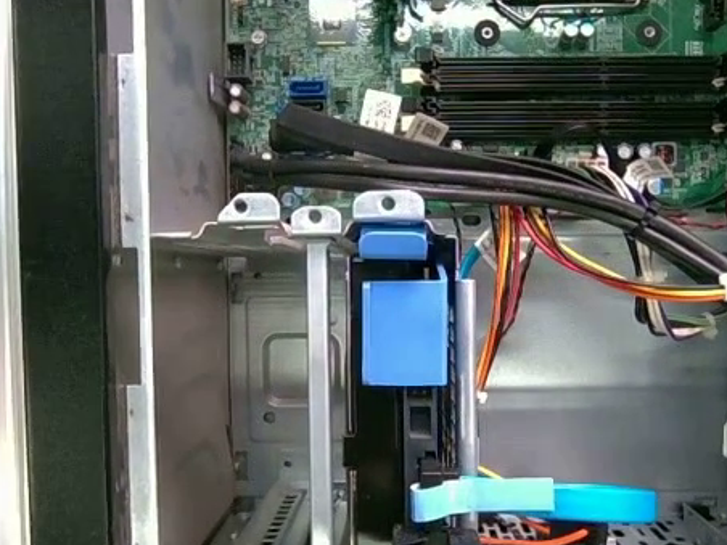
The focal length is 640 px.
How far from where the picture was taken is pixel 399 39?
11.72 inches

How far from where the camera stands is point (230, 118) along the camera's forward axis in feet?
0.994

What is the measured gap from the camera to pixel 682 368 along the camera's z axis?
306mm

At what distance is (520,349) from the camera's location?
0.310 m

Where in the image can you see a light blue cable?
[534,504]

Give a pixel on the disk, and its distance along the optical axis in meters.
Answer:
(406, 394), 0.160 meters

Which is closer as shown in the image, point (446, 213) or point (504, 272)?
point (504, 272)

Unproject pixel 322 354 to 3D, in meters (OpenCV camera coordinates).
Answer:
(-0.010, 0.021, 0.162)

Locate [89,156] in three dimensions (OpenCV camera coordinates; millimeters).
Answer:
(-60, -25, 144)

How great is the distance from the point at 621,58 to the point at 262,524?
259 mm

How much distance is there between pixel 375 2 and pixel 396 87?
0.041m

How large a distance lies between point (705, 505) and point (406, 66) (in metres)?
0.259

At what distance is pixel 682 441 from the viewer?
0.304 metres

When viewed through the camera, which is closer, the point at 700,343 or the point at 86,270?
the point at 86,270

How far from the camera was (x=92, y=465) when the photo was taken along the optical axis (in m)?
0.144

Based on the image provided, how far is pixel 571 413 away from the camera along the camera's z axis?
308 mm

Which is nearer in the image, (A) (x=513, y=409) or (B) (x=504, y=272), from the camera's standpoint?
(B) (x=504, y=272)

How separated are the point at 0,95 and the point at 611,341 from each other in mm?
329

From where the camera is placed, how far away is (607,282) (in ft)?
0.732
